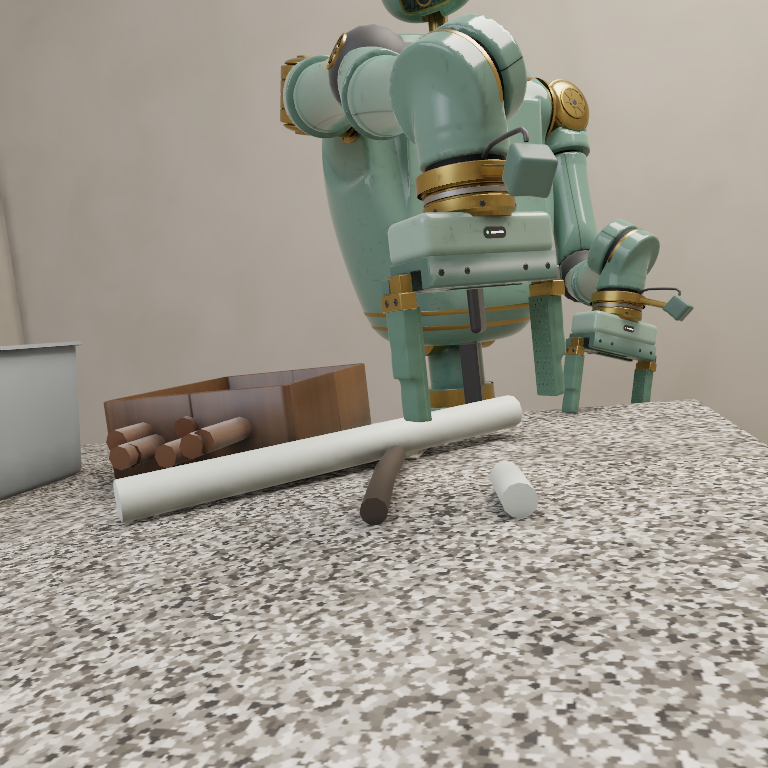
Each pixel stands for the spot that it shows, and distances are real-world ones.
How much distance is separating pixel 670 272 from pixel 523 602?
1.87m

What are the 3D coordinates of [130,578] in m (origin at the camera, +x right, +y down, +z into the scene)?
(-0.155, 0.119, 0.406)

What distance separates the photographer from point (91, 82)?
2.36 m

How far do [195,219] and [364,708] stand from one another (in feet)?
7.51

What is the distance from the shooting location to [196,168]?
2298mm

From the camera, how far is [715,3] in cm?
185.2

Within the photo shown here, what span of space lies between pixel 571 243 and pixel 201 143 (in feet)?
5.21

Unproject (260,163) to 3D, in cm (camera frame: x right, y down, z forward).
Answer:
(-41.6, -74.3, 223.7)

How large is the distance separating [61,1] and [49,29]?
10.5 cm

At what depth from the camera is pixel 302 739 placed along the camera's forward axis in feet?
0.73

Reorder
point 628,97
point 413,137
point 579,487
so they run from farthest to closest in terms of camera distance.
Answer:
point 628,97 → point 579,487 → point 413,137

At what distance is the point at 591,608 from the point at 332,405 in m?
0.51

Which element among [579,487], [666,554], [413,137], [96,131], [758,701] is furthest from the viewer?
[96,131]

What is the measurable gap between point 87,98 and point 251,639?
2.57 metres

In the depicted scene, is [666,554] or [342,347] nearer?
[666,554]

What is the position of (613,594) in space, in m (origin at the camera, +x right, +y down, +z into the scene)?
(0.106, 0.097, 0.308)

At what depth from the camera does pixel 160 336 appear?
2.40 metres

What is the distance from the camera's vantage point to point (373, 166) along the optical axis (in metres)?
0.99

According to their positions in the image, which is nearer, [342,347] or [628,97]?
[628,97]

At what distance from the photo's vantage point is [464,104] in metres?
0.42

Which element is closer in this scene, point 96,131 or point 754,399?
point 754,399

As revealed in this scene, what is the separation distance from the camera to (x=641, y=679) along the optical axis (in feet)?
0.78

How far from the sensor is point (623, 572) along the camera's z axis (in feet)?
1.09
